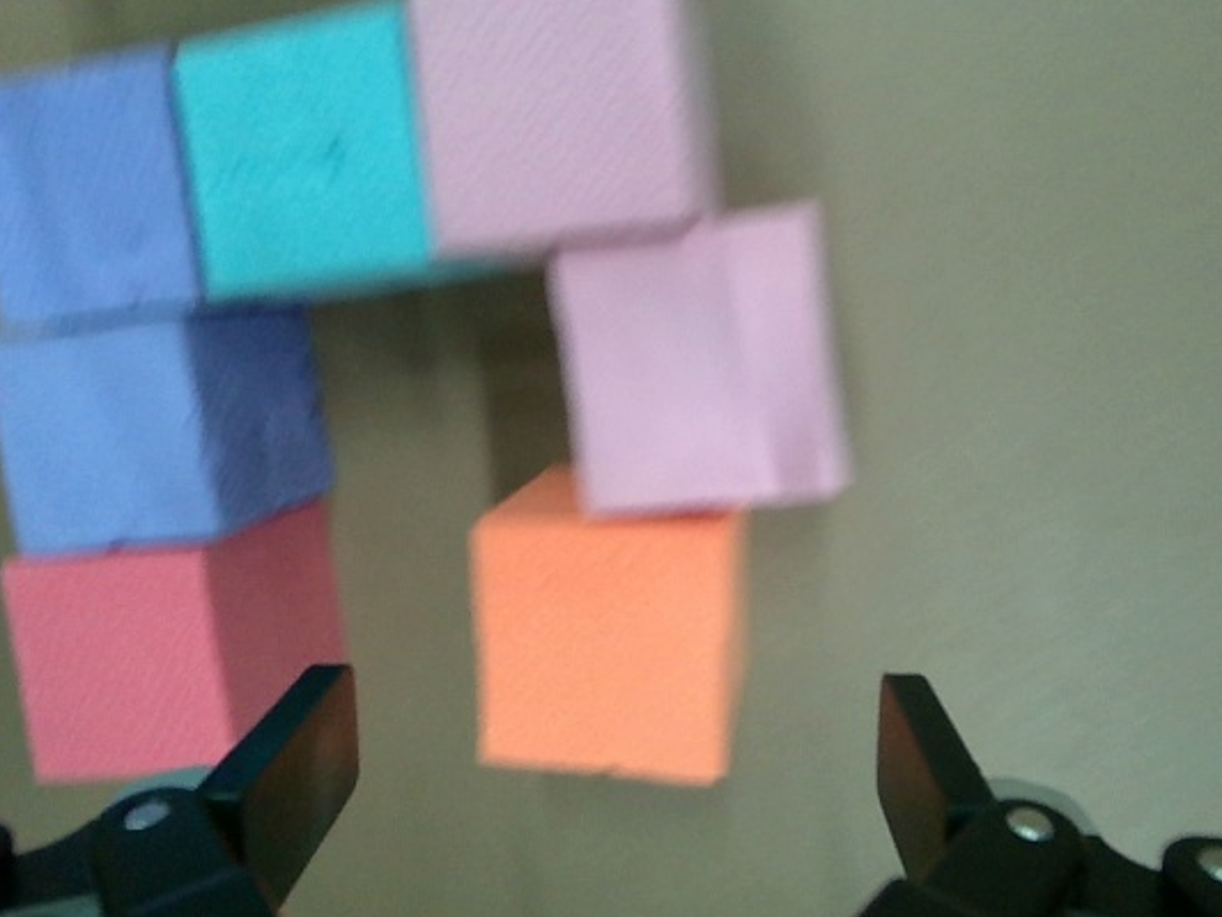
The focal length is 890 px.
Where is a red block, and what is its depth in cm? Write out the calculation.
Position in the image: (166, 660)
Edges: (163, 550), (203, 763)
Size in pixels = √((203 − 163)² + (763 − 550)²) = 217 px
Actual size ≈ 5.7 cm
Depth = focal length × actual size / size in pixels = 890 × 5.7 / 217 = 23.4 cm
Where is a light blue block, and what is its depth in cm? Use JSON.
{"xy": [302, 143], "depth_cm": 20.5}
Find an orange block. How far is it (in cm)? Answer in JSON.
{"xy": [612, 614], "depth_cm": 19.7}
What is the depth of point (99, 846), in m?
0.098
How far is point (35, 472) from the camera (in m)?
0.226
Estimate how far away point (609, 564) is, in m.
0.197
